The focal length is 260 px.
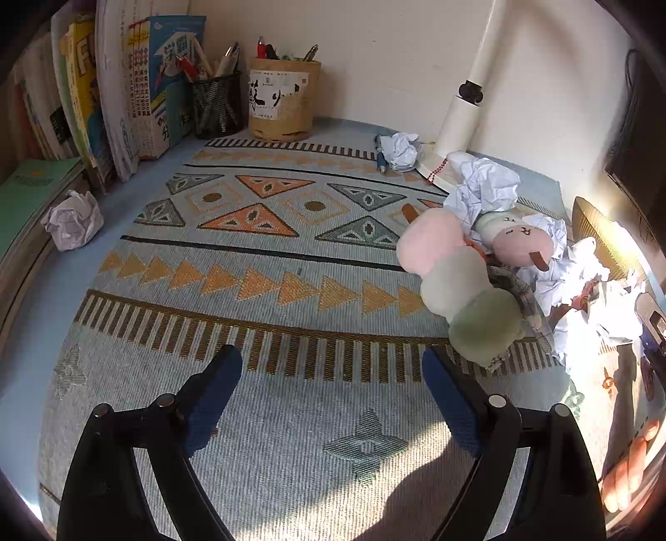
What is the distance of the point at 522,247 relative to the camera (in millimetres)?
150

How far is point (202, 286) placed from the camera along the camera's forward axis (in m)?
0.159

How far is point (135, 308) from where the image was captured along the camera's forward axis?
5.44 inches

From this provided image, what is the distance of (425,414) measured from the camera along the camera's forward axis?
12.5cm

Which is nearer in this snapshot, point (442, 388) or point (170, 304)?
point (442, 388)

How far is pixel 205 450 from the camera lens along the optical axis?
98 millimetres

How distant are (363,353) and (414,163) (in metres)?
0.270

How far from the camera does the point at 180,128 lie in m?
0.294

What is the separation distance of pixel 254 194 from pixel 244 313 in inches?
5.16

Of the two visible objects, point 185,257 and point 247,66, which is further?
point 247,66

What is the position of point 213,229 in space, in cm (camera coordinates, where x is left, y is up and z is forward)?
(9.6, 4.0, 19.4)

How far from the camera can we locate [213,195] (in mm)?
223

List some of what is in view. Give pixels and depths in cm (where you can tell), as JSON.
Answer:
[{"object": "mesh pen cup", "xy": [217, 106]}, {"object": "tan pen holder", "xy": [285, 100], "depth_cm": 26.6}, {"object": "patterned mat", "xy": [267, 258], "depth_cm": 18.2}]

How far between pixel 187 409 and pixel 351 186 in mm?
249

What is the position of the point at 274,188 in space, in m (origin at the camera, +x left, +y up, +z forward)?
(0.056, 0.089, 0.240)

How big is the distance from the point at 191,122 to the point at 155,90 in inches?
4.51

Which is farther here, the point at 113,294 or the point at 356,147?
the point at 356,147

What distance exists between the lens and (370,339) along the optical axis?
0.153m
